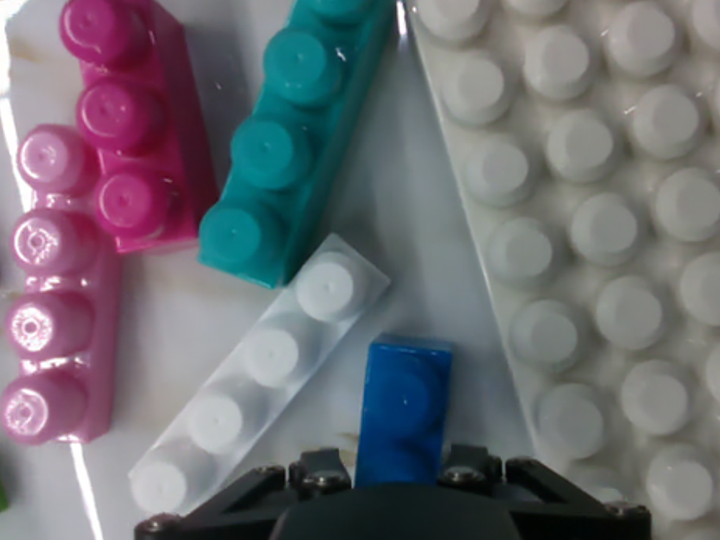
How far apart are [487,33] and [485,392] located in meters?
0.14

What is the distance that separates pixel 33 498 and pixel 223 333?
0.11 m

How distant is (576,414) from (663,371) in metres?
0.04

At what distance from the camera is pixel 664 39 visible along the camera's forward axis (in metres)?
0.25

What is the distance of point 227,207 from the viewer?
246mm

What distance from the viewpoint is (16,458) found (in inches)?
12.30

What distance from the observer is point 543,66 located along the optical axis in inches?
9.86

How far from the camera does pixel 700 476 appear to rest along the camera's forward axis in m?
0.25

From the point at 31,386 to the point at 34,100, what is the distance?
0.405ft

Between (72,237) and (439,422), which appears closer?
(439,422)

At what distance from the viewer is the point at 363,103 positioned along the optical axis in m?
0.29

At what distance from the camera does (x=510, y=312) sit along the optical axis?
0.26 metres

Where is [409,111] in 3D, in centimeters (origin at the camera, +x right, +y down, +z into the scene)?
(2.1, -6.7, 29.5)

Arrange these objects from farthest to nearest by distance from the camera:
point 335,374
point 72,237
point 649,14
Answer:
1. point 335,374
2. point 72,237
3. point 649,14

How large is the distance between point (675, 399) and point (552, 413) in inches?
1.73

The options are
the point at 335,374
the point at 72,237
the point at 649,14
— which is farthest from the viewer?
the point at 335,374

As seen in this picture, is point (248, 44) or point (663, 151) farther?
point (248, 44)

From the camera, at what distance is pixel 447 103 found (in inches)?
10.16

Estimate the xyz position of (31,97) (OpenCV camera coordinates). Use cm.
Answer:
(-14.0, -7.4, 31.1)

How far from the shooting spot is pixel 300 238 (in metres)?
0.27

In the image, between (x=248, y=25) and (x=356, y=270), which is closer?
(x=356, y=270)

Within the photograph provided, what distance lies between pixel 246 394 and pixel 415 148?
121 millimetres

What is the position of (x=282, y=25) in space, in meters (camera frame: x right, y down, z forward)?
(-0.033, -0.104, 0.301)
